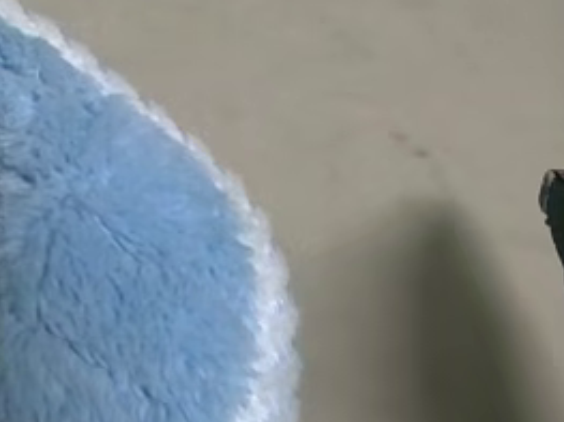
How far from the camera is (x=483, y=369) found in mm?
111

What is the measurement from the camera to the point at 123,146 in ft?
0.34

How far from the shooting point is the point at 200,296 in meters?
0.10

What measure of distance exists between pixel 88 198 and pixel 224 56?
0.04 metres

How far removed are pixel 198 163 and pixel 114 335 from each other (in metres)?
0.03

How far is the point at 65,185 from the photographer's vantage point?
97 millimetres

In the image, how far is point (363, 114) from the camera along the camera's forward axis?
5.01 inches

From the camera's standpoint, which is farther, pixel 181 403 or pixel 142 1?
pixel 142 1

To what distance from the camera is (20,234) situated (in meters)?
0.09

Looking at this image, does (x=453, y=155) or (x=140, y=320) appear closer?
(x=140, y=320)

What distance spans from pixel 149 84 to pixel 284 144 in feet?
0.07

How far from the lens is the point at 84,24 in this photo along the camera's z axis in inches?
4.62

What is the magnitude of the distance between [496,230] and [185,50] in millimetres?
51

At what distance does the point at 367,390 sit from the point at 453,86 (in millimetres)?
55

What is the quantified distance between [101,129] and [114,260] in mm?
18

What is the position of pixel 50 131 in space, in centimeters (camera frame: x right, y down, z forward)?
(-2.8, -1.0, 10.1)

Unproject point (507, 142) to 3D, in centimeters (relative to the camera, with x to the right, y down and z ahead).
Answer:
(3.4, -1.1, 13.3)

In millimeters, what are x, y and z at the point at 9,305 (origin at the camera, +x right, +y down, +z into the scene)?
(-29, 10, 89)

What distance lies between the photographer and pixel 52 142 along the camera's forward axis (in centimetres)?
10.0

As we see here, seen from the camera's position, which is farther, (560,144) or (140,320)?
(560,144)

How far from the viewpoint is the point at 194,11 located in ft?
0.42
